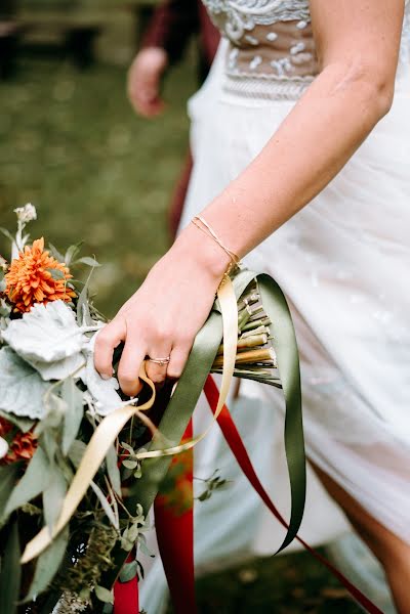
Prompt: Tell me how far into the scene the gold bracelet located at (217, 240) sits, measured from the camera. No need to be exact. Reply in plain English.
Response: The depth is 114 cm.

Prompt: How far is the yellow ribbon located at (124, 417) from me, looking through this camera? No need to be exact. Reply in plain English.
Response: That's 107 cm.

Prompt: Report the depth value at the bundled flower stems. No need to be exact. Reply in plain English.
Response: Approximately 117 cm.

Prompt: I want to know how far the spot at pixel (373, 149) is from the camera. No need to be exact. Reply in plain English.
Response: Estimated at 135 cm.

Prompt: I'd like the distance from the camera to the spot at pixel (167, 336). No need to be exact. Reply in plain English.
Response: About 112 cm.

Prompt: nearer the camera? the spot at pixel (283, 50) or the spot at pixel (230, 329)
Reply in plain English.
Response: Going with the spot at pixel (230, 329).

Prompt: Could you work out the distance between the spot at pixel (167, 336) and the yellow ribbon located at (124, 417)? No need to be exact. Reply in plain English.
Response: I'd say 9 cm.

